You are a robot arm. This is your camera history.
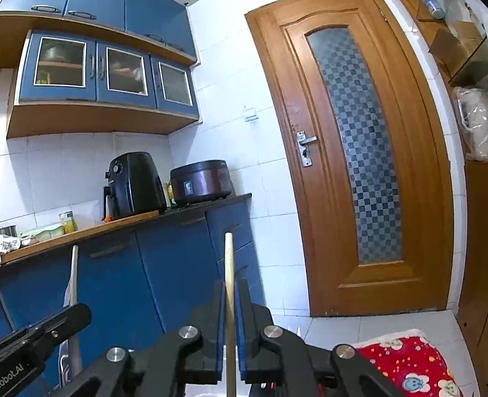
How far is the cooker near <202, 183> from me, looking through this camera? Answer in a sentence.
The cooker near <202, 183> has a depth from the camera of 114.3 centimetres.

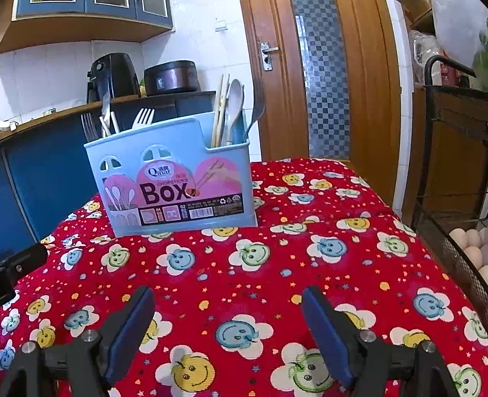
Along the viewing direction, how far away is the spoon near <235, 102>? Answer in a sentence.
The z-distance from the camera to the spoon near <235, 102> is 26.4 centimetres.

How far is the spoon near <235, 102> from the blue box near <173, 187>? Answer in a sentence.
The vector from the spoon near <235, 102> to the blue box near <173, 187> has a length of 12.3 centimetres.

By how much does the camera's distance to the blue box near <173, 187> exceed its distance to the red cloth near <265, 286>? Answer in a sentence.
Relative to the camera, the blue box near <173, 187> is deeper than the red cloth near <265, 286> by 6.3 centimetres.

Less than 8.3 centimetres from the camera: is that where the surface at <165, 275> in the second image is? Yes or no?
no

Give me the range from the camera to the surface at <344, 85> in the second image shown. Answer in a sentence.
The depth of the surface at <344, 85> in the second image shown is 113.8 centimetres.

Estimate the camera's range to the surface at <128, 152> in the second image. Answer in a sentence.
The estimated depth of the surface at <128, 152> in the second image from the camera is 22.8 centimetres.

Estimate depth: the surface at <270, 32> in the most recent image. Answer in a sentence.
The z-distance from the camera to the surface at <270, 32> in the most recent image is 111.4 centimetres.

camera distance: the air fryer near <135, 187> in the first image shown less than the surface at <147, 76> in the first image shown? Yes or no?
yes

